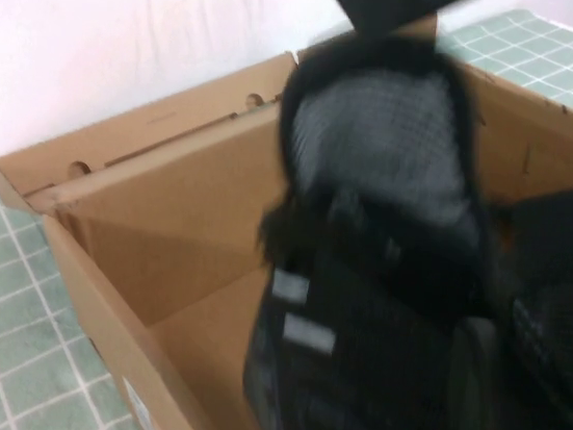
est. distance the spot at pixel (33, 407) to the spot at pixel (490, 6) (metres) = 0.734
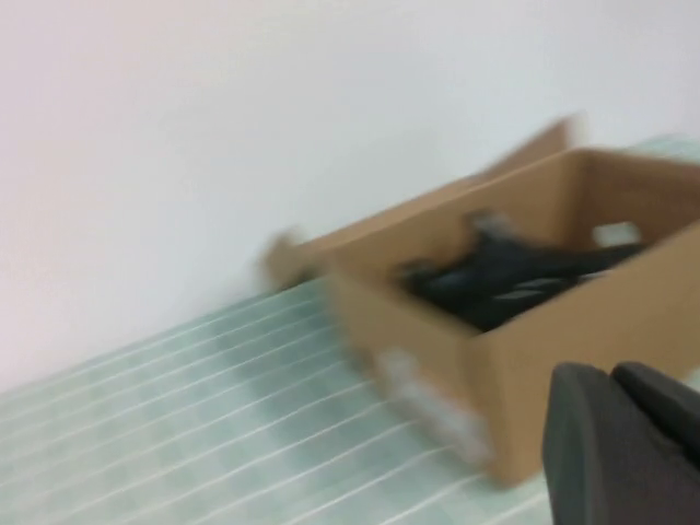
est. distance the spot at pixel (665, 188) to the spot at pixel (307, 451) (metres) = 0.397
